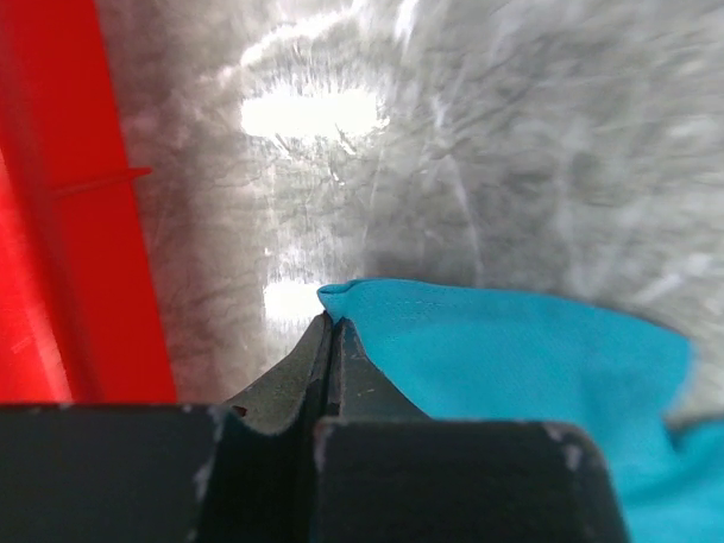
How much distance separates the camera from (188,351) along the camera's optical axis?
0.652 ft

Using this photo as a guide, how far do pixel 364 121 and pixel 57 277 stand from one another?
4.10 inches

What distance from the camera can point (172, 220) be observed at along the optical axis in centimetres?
18.0

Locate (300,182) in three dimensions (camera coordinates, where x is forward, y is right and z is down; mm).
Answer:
(170, -23, -33)

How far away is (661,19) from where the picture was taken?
14.2 centimetres

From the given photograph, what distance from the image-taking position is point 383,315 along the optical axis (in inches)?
6.78

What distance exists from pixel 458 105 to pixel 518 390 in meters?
0.11

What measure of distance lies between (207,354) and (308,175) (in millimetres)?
90

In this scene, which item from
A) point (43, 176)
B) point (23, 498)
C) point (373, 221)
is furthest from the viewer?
point (373, 221)

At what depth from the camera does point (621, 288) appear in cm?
17.0

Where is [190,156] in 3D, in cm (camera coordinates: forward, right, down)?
(17.1, -6.3, -4.3)

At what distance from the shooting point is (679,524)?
189 mm

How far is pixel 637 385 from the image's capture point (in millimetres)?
175

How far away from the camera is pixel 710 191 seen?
15.6 centimetres

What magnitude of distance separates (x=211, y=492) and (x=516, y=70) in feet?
0.51

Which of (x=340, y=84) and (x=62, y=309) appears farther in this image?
(x=340, y=84)

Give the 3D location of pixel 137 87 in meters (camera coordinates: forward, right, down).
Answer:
(0.164, -0.081, -0.066)

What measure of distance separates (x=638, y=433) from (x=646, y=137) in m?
0.11

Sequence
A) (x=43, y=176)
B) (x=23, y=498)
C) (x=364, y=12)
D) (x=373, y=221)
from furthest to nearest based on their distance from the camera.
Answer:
(x=373, y=221) → (x=364, y=12) → (x=43, y=176) → (x=23, y=498)

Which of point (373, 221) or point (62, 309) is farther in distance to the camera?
point (373, 221)

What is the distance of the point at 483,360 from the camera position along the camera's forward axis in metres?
0.18

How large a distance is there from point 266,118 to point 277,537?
138 mm

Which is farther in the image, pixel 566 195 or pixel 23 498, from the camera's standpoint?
pixel 566 195
